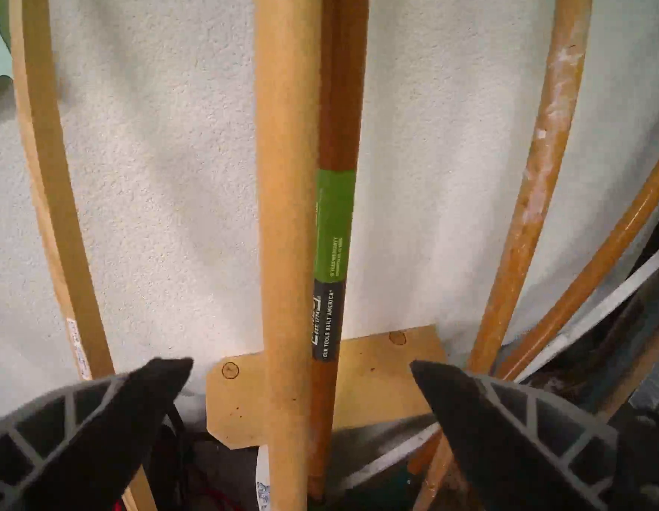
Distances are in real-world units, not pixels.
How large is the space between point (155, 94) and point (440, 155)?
29.0 centimetres

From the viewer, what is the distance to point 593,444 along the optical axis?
6.5cm

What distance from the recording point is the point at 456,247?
0.505m

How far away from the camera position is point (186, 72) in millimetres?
280

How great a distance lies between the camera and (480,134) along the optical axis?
38.9 centimetres

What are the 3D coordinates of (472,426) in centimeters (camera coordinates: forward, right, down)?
(8.4, 3.5, 4.1)

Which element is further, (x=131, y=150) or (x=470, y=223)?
(x=470, y=223)

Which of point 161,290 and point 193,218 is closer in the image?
point 193,218

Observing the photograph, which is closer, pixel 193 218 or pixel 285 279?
pixel 285 279

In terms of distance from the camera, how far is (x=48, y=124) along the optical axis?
0.193 m

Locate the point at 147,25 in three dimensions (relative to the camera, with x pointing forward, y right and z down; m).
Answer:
(0.250, -0.136, -0.177)

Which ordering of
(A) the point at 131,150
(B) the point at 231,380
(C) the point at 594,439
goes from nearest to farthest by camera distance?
(C) the point at 594,439 → (A) the point at 131,150 → (B) the point at 231,380

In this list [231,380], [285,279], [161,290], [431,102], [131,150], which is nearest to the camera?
[285,279]

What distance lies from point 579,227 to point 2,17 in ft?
2.348

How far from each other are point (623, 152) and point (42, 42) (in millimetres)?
633

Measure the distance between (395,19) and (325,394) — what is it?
1.164 feet

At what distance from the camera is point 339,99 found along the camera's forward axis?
0.224 meters

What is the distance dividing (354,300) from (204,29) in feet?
1.265

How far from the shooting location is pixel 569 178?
464 mm

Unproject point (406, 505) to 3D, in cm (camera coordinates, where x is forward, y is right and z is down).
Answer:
(57.4, 13.7, 42.7)

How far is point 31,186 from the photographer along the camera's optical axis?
0.652 ft

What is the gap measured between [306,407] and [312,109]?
0.179 metres

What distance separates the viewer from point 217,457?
2.332ft
